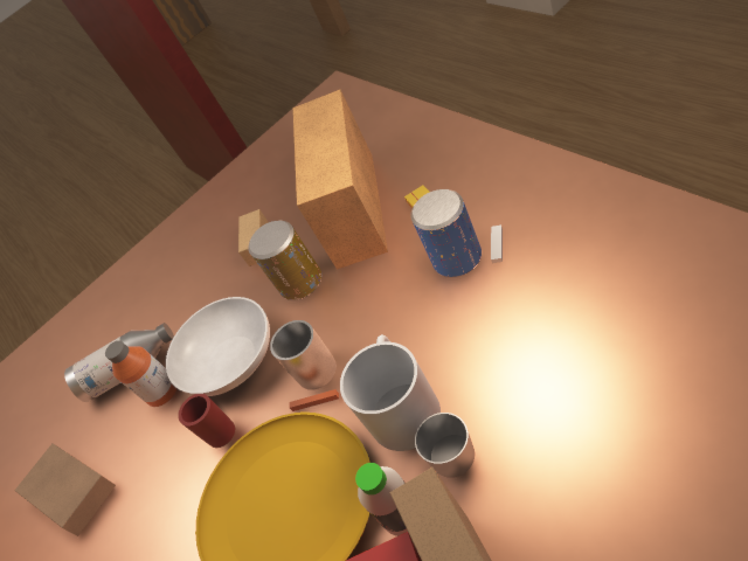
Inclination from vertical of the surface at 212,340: 62°
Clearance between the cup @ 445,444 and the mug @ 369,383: 7 mm
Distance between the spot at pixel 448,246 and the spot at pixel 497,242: 94 mm
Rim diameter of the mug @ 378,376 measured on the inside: 89 mm
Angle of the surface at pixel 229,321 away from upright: 54°
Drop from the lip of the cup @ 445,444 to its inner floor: 46 mm
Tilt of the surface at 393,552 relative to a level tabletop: 0°
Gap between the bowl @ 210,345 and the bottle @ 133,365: 10 mm
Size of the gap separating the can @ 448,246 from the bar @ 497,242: 14 mm
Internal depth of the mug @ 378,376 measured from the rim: 95 mm
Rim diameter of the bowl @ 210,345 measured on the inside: 161 mm
